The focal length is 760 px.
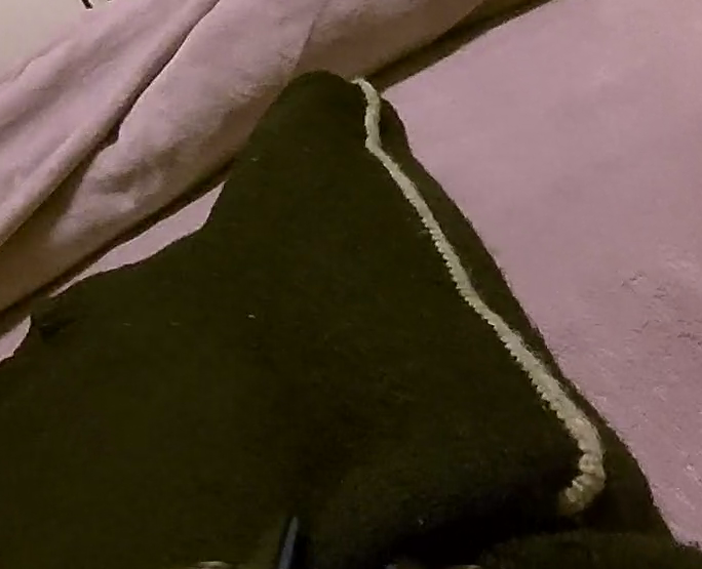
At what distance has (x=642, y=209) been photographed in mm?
213

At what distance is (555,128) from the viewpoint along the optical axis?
289mm

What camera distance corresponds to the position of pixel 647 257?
0.194 meters

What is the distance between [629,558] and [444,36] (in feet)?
1.387

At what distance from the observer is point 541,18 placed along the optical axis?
41.7 centimetres

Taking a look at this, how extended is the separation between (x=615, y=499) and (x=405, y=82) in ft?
1.154

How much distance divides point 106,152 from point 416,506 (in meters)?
0.428

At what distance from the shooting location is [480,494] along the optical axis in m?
0.116

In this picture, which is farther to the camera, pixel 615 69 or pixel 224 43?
pixel 224 43

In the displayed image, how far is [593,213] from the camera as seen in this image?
0.225 m

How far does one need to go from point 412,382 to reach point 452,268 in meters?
0.039

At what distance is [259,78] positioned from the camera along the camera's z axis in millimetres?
459

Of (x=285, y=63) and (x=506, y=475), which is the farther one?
(x=285, y=63)

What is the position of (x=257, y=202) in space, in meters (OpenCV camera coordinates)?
(-0.027, -0.024, 0.224)

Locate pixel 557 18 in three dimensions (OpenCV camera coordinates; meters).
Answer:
(0.115, -0.151, 0.404)

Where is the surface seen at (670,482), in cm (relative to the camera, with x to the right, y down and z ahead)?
(6.1, 3.6, 13.4)

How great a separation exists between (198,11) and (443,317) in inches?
17.01

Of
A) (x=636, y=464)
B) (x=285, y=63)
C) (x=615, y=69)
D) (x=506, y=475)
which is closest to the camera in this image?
(x=506, y=475)

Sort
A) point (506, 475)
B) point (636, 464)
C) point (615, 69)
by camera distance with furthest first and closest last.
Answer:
1. point (615, 69)
2. point (636, 464)
3. point (506, 475)

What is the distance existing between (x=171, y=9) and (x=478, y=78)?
271mm

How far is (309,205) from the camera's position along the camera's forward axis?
0.207 meters

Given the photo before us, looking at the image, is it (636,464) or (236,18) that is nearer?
(636,464)

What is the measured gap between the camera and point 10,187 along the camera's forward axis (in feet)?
1.629
